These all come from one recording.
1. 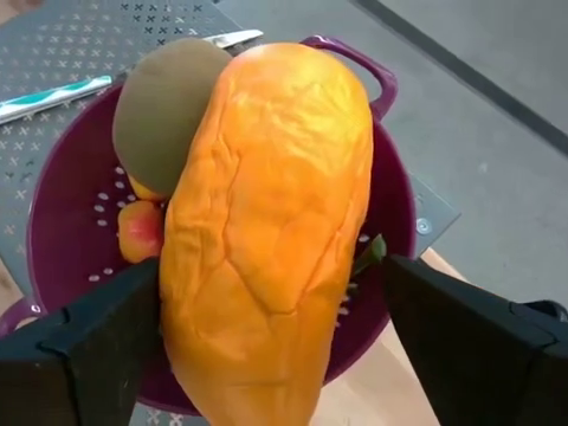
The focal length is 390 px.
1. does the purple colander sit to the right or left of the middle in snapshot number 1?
left
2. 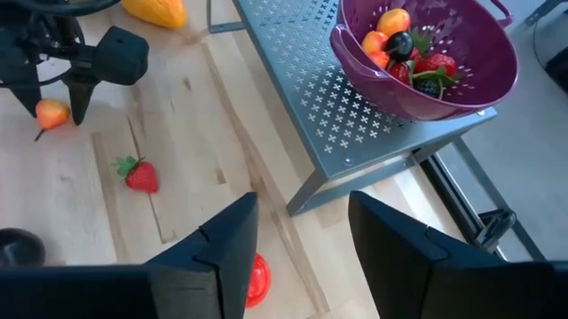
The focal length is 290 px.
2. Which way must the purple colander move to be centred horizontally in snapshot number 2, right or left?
left
